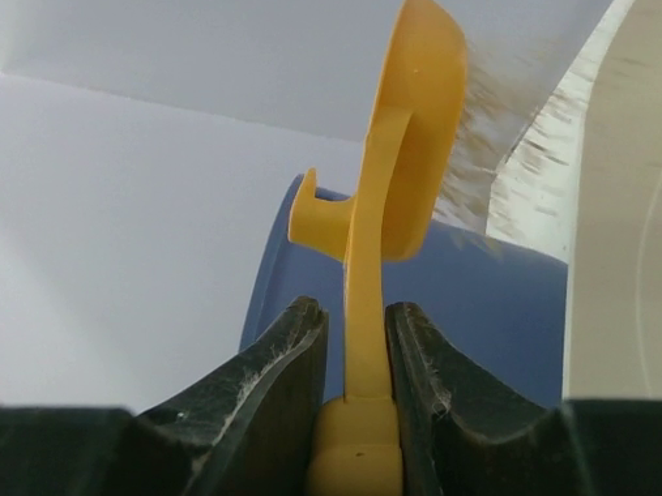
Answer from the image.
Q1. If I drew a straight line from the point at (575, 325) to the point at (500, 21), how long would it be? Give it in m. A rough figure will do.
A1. 0.52

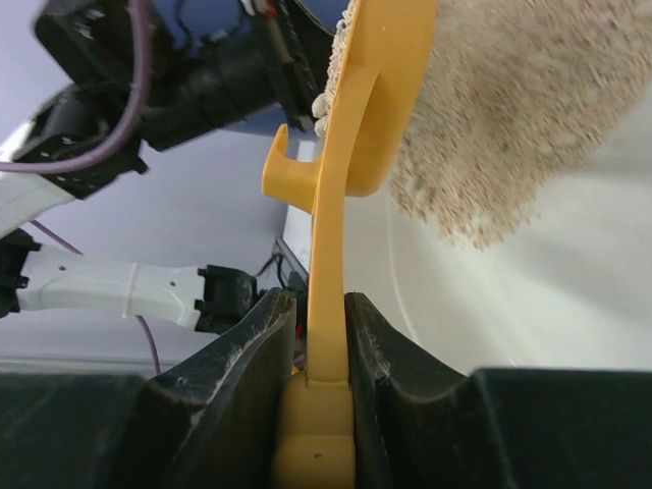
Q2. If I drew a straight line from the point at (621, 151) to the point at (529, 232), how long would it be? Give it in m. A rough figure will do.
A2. 0.06

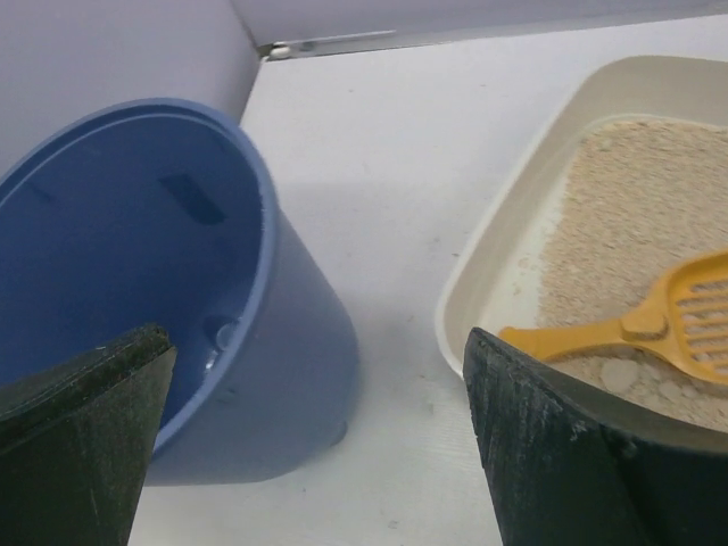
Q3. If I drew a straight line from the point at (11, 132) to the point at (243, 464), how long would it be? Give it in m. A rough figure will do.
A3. 0.35

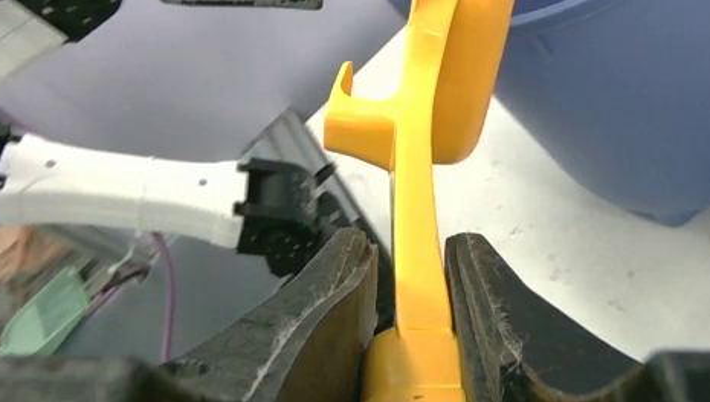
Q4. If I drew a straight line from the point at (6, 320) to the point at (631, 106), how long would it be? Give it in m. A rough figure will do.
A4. 1.06

